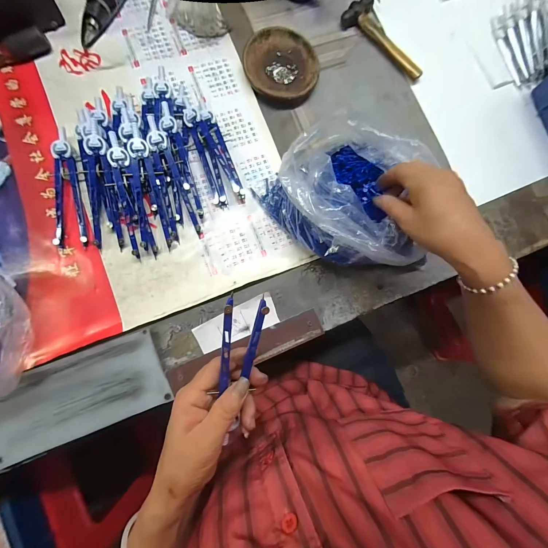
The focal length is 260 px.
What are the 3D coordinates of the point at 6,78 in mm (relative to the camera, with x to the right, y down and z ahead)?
(-366, -268, 362)

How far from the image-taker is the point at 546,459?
0.187 meters

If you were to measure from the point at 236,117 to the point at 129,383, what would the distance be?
0.390 metres

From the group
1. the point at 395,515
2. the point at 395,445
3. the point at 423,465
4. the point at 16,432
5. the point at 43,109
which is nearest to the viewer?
the point at 395,515

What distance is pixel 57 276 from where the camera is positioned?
13.11 inches

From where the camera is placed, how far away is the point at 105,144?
1.077ft

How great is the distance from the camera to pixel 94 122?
33.3 centimetres

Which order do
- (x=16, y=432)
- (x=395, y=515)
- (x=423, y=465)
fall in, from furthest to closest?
1. (x=16, y=432)
2. (x=423, y=465)
3. (x=395, y=515)

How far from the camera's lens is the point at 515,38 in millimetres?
444

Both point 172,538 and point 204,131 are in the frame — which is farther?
point 204,131

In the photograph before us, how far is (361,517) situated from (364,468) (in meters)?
0.036

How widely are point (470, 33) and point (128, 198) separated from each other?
2.036 ft

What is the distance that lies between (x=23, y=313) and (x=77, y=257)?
3.44 inches

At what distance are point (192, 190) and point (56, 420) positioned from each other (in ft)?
1.064

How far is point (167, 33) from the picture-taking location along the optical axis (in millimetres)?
395

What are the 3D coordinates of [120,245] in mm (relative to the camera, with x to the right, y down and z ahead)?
(-202, -37, 346)

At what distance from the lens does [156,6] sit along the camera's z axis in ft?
1.300

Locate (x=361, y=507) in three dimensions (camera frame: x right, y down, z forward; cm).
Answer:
(6.0, 16.1, 18.2)

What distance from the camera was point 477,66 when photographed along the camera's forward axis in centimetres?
44.9

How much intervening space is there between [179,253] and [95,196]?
12.5cm

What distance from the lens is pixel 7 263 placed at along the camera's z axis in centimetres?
33.2

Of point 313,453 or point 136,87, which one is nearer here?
point 313,453

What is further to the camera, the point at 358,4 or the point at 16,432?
the point at 358,4
